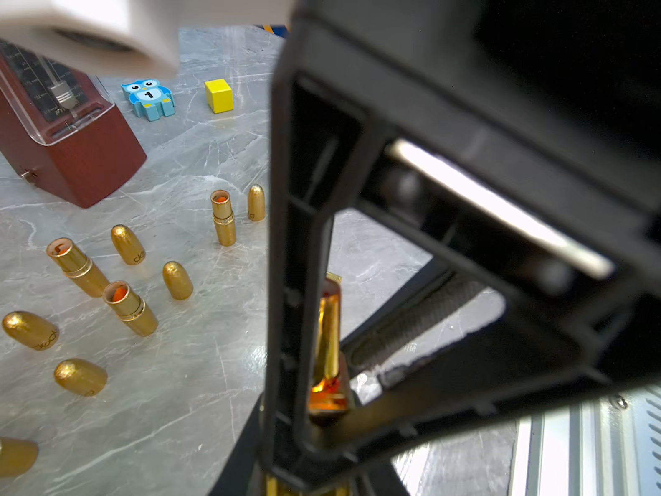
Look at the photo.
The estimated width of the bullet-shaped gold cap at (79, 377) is 2.2 cm.
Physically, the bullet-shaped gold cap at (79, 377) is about 3.6 cm in length.
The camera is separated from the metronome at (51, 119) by 24.6 cm.
